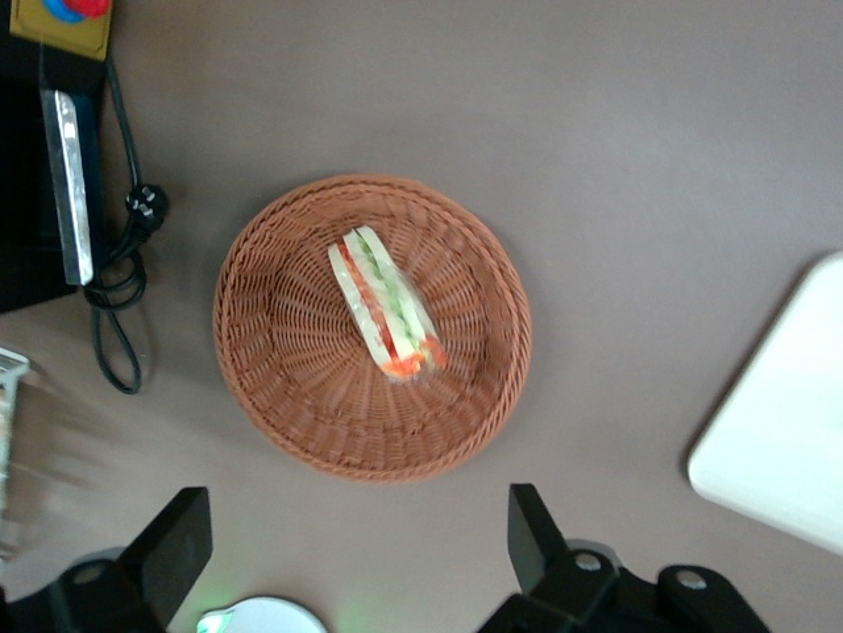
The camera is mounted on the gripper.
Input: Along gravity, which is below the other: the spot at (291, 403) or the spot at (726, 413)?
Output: the spot at (726, 413)
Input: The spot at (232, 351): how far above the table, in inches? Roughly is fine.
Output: 2 inches
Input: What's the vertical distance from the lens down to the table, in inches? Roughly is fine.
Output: 19 inches
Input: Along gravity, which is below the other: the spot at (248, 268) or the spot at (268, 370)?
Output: the spot at (268, 370)
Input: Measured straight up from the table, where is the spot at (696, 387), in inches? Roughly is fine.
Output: 0 inches
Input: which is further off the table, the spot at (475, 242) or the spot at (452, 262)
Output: the spot at (475, 242)
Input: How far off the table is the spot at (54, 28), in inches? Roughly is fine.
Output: 3 inches
